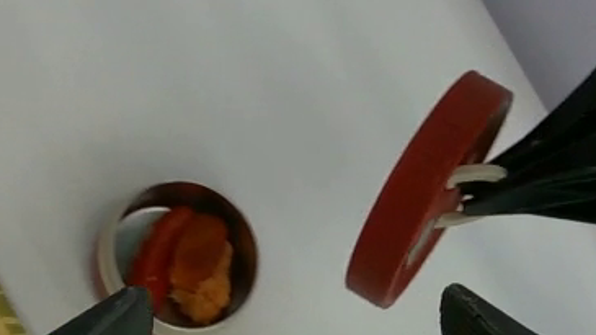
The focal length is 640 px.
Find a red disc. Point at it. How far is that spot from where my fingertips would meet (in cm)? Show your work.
Where the fingertips would meet: at (290, 302), depth ≈ 14.9 cm
Red disc: at (399, 236), depth ≈ 25.1 cm
Forward = object depth - fingertip depth = 25.1 - 14.9 = 10.2 cm
Right of the fingertips ≈ 4.3 cm
Down from the fingertips ≈ -1.3 cm
Straight-line distance = √(forward² + right² + down²) = √(10.2² + 4.3² + (-1.3)²) = 11.1 cm
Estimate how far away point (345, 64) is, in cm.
65.5
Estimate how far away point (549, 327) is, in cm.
68.0
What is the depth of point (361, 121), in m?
0.642
